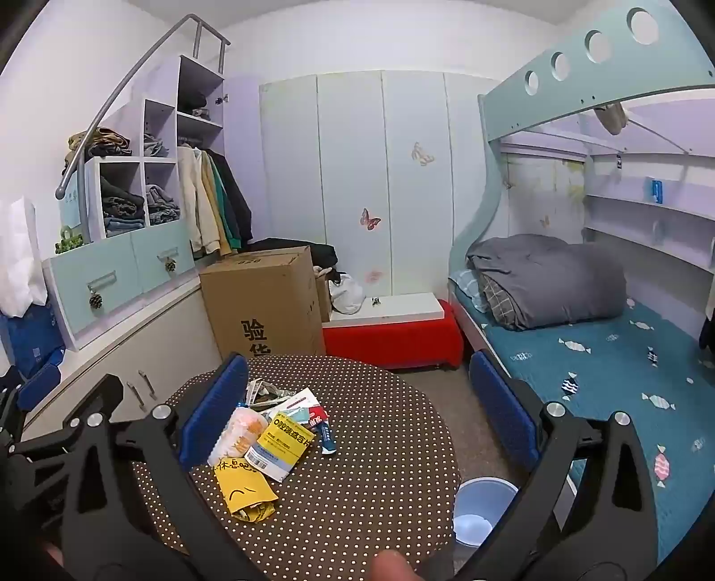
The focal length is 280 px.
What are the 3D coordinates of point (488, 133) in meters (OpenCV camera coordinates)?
(0.803, -0.883, 1.406)

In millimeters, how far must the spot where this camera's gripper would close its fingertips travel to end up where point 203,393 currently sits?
76

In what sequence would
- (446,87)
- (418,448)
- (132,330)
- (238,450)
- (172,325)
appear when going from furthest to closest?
(446,87) → (172,325) → (132,330) → (418,448) → (238,450)

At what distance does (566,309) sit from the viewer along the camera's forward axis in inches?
40.48

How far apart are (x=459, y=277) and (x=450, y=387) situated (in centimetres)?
67.7

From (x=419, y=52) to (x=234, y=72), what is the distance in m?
1.261

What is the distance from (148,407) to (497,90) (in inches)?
84.48

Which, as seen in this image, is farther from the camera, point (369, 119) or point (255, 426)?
point (369, 119)

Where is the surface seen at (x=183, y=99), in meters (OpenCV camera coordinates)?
(-0.997, -1.003, 1.085)

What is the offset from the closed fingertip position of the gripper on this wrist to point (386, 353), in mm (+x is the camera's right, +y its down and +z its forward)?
(155, 407, 1399)

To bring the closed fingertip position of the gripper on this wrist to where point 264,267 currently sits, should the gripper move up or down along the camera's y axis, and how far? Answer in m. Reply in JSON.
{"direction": "up", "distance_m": 0.069}

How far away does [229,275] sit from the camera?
103.9cm

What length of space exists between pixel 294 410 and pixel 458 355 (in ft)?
4.425

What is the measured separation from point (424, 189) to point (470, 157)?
37.7 centimetres

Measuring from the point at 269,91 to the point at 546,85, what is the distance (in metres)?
1.592

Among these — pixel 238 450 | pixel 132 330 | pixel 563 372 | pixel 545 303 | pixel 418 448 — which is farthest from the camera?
pixel 545 303

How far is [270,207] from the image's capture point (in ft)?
5.482

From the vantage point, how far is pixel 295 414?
392 mm

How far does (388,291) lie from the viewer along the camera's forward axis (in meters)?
1.811

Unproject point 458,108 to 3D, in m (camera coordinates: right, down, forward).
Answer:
(0.629, -1.062, 1.432)

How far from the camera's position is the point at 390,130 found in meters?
1.511

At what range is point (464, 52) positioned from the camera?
4.260 feet

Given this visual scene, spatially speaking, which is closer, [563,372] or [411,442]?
[411,442]

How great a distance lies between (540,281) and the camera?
1.089 metres

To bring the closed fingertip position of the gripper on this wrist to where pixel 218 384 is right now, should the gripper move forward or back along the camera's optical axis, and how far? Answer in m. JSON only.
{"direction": "back", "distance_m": 0.049}

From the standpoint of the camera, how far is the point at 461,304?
5.053ft

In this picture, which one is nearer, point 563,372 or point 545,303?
point 563,372
